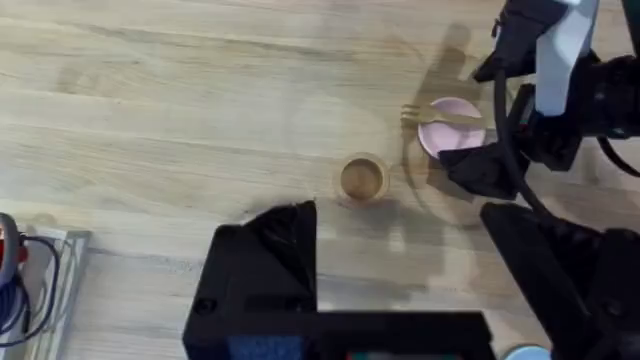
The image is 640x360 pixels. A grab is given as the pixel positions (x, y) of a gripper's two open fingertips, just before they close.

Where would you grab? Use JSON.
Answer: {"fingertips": [[332, 159], [384, 206]]}

